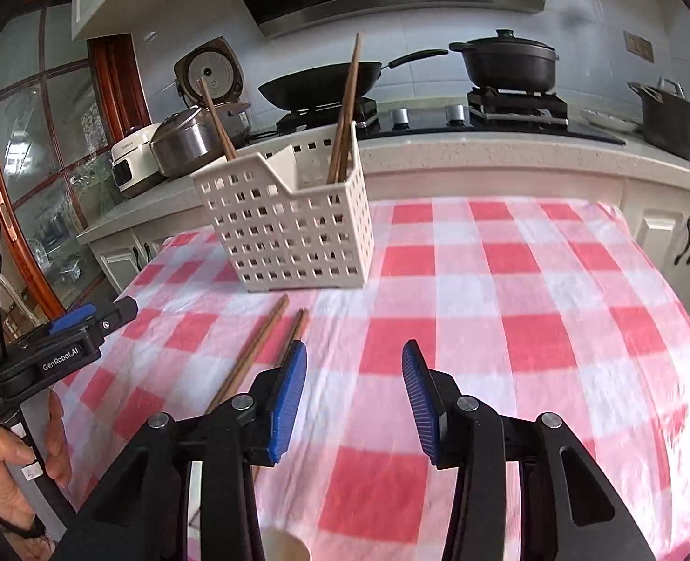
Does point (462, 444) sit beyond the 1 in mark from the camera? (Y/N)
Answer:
Y
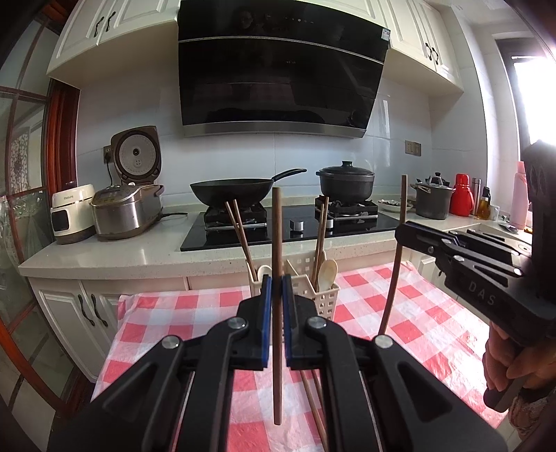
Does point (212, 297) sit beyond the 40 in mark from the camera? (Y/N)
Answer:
N
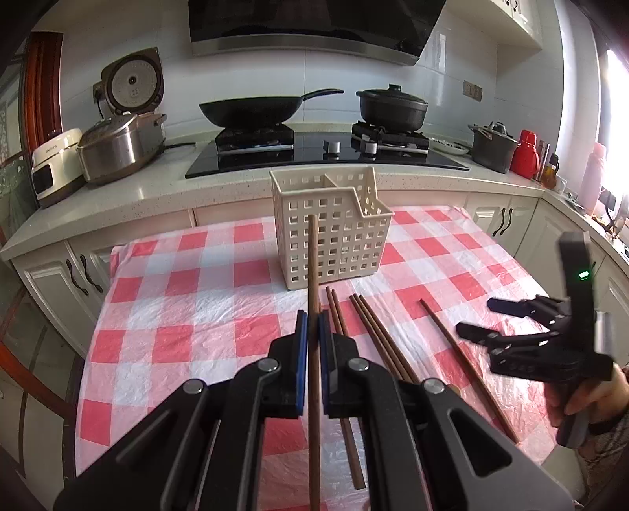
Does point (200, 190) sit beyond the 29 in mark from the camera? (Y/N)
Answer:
N
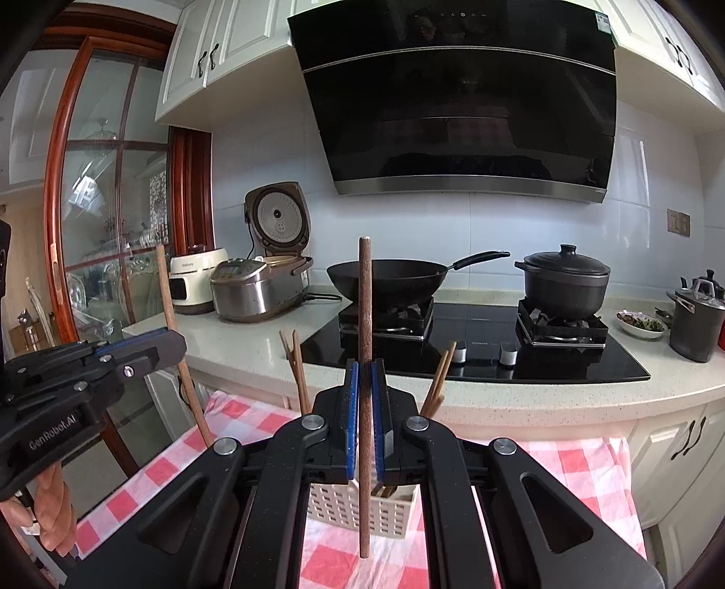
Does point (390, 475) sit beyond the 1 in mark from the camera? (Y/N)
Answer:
Y
